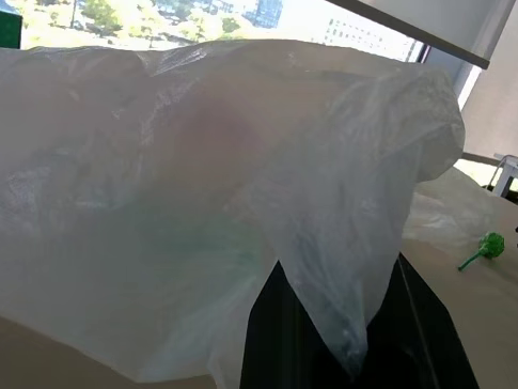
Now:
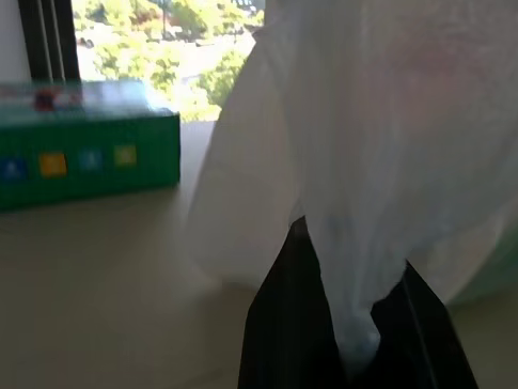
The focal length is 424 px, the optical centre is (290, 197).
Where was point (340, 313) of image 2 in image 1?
on the gripper
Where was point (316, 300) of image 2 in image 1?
on the gripper
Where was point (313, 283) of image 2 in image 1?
on the gripper
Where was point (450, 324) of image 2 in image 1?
on the gripper
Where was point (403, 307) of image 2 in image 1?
on the gripper
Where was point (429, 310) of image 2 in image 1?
on the gripper
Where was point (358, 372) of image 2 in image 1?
on the gripper
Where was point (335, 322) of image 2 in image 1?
on the gripper
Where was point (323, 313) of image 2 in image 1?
on the gripper
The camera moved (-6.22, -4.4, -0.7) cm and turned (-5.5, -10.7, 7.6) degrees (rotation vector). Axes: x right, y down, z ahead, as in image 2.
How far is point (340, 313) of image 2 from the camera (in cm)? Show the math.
In image 1: it moves with the camera, so can't triangulate
Depth by eye: about 6.3 cm
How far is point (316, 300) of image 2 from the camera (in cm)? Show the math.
In image 1: it moves with the camera, so can't triangulate
Depth by eye: about 6.1 cm
